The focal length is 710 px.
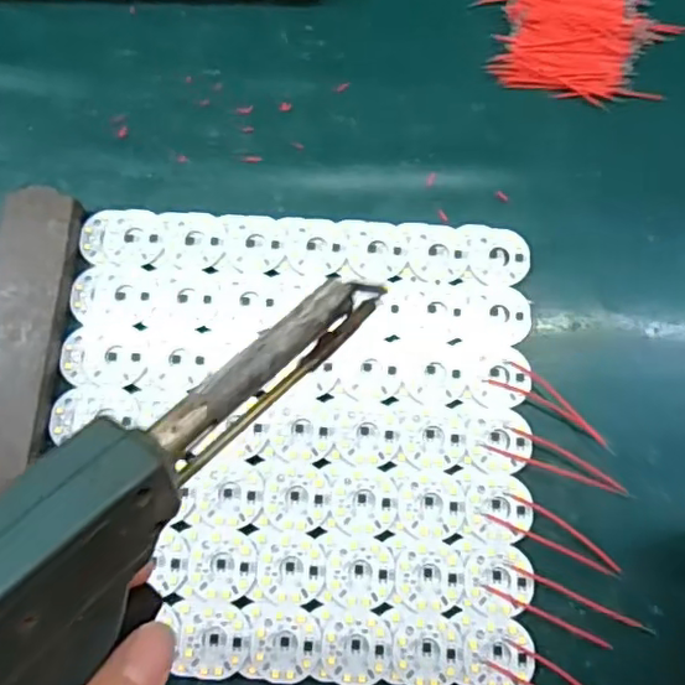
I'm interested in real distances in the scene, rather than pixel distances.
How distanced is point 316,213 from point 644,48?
205 mm

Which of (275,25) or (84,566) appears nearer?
(84,566)

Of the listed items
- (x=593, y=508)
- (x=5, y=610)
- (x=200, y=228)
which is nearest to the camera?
(x=5, y=610)

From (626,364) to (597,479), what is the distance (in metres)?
0.059

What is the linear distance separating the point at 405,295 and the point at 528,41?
0.163 m

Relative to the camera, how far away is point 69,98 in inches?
15.24

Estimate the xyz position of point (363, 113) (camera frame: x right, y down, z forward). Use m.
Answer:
(0.012, -0.124, 0.377)

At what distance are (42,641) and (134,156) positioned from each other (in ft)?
0.873

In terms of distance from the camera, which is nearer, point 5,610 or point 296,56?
point 5,610

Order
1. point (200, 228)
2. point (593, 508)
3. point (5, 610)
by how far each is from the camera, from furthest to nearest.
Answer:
1. point (200, 228)
2. point (593, 508)
3. point (5, 610)

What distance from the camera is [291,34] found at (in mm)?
390

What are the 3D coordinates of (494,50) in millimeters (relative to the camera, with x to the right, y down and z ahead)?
(85, -162, 384)

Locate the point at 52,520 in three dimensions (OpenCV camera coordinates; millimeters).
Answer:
(-68, 42, 171)

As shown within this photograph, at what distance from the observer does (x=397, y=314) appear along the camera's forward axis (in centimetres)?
34.8

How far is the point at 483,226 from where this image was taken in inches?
14.12

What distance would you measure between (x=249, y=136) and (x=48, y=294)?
130mm

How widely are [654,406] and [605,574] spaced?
0.082 meters

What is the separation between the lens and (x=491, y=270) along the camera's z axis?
35.3 centimetres

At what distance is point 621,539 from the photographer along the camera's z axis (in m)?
0.322

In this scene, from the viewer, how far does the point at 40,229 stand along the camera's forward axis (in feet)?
1.138

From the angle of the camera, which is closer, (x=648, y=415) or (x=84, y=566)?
(x=84, y=566)

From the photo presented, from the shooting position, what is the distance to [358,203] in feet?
1.194

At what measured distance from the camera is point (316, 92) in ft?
1.255
